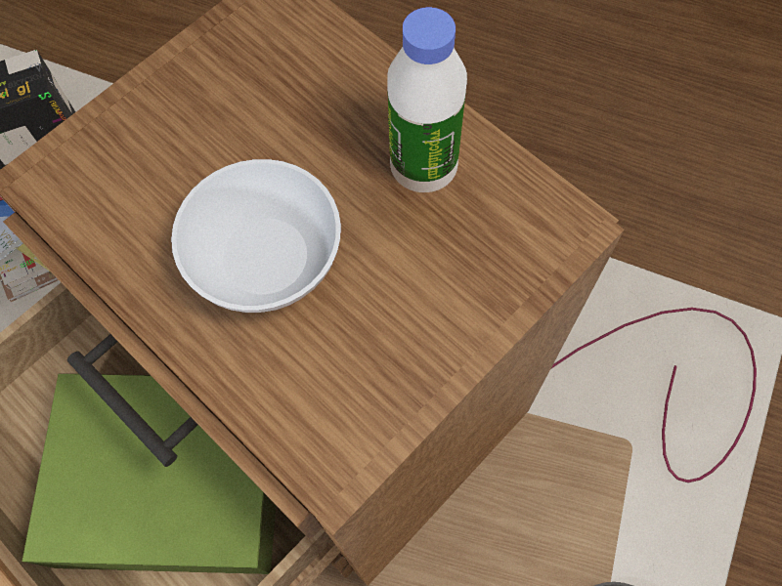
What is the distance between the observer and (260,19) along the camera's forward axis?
2.137 feet

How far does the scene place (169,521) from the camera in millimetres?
621

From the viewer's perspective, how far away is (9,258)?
109.2cm

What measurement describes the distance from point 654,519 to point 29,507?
67.9cm

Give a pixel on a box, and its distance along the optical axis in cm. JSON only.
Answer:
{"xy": [138, 497], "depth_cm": 62.8}

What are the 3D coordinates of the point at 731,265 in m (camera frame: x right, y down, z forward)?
(0.773, -0.063, 1.869)

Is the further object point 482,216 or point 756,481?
point 756,481

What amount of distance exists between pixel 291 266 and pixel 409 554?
51.9cm

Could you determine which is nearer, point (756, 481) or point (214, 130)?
point (214, 130)

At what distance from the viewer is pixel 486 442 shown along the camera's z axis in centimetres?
87.0

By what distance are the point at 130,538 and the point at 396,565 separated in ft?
1.36

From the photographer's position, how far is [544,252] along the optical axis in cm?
56.7

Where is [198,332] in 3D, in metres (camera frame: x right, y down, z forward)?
(-0.128, 0.026, 0.549)

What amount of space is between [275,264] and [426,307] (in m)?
0.11

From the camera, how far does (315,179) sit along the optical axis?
54.7 cm

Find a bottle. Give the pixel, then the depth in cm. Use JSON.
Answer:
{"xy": [426, 103], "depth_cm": 49.3}

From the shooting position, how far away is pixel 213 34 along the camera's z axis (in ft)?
2.12

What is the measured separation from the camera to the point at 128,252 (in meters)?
0.57

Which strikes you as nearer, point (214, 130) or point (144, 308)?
point (144, 308)
